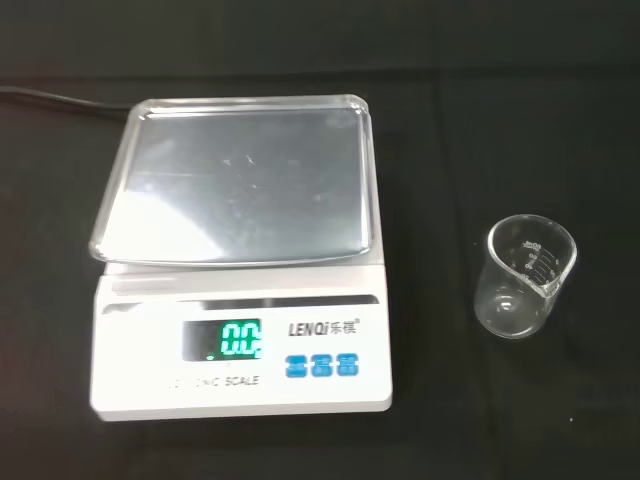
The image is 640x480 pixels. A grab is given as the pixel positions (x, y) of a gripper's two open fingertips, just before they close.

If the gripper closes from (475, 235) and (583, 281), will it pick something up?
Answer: Yes

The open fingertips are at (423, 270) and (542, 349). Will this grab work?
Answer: No

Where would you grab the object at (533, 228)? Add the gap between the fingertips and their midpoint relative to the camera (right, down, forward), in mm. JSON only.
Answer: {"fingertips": [[464, 251], [578, 294]], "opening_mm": 75, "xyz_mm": [128, 21, 398]}

